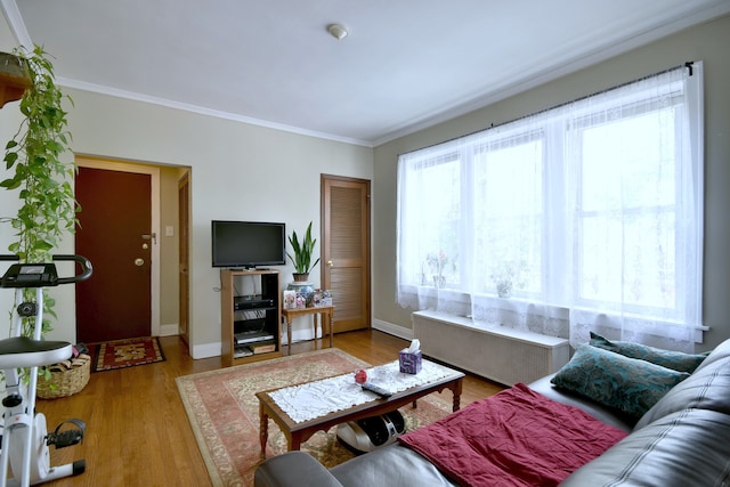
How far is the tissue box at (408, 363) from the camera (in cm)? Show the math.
Endpoints: (406, 350), (406, 374)
Physical size ≈ 15.5 cm
Apparent size = 374 − 350 = 24 px
Focal length ≈ 340 px
Distance from the camera = focal length × physical size ÷ apparent size = 340 × 15.5 ÷ 24 = 219.6 cm
